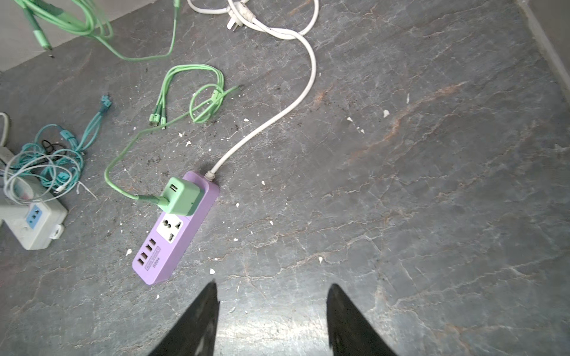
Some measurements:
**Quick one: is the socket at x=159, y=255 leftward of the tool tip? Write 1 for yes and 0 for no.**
1

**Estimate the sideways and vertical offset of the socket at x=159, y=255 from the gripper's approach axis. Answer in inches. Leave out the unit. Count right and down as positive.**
[-6.3, 5.3]

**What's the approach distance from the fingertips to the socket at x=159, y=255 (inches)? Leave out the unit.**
5.9

